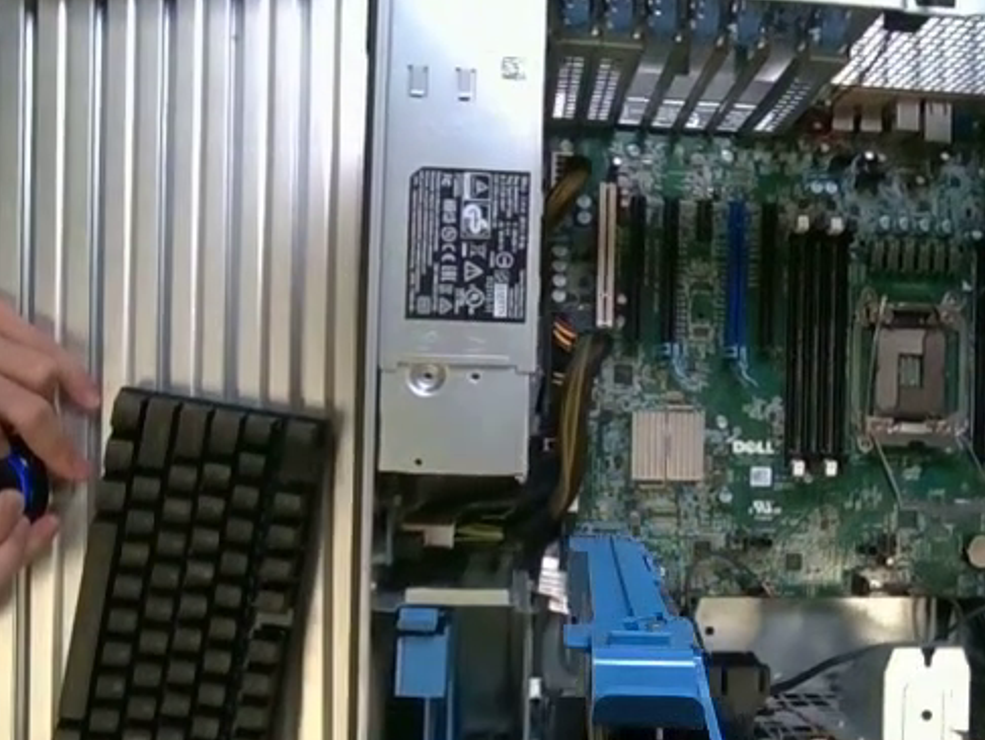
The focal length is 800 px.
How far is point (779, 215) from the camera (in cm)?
49.8
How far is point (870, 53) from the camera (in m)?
0.40
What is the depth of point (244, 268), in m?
0.49
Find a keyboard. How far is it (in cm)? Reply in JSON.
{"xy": [187, 627], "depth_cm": 45.4}
